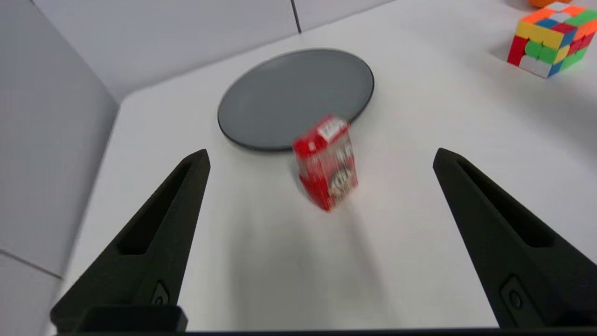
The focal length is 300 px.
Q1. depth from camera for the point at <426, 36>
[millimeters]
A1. 476

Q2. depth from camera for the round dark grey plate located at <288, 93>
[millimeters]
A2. 449

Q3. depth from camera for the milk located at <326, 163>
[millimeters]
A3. 264

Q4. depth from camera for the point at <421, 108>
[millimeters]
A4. 371

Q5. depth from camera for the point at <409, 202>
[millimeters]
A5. 291

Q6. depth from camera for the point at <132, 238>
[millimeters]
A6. 80

